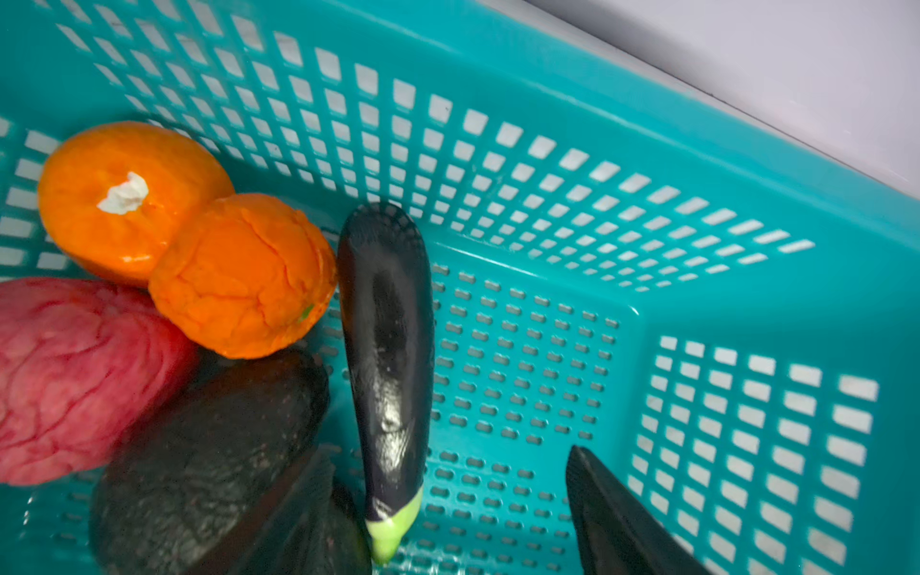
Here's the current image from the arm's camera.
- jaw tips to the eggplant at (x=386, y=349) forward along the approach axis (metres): 0.05
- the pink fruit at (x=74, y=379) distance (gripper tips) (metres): 0.12
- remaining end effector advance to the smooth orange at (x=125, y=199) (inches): 2
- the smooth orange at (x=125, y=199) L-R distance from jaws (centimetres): left by 12
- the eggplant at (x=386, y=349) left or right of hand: left
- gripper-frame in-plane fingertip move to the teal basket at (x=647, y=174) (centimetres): right by 6; up by 7
